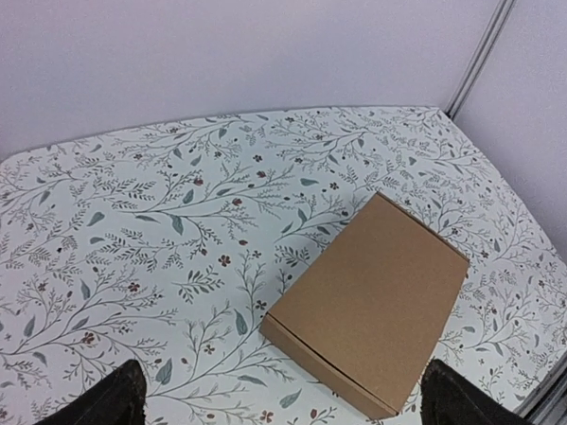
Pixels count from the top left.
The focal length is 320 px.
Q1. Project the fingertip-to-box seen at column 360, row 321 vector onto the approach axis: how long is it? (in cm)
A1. about 20.0 cm

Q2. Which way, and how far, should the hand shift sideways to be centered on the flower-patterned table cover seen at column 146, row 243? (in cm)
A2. left by 19.3 cm

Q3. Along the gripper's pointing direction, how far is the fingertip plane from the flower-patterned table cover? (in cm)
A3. about 30.8 cm

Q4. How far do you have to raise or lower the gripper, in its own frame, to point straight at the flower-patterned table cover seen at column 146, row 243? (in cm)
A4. down by 12.5 cm

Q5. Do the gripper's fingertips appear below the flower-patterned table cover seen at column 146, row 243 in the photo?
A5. yes

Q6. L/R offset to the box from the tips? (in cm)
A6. right by 8.5 cm

